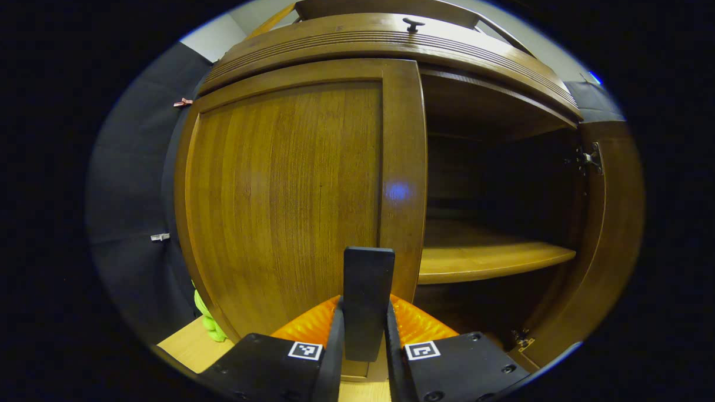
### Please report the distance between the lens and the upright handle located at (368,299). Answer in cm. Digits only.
10.9

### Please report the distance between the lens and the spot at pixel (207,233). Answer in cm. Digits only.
15.9

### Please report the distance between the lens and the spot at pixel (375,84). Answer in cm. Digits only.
13.4

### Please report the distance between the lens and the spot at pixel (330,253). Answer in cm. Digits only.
15.0

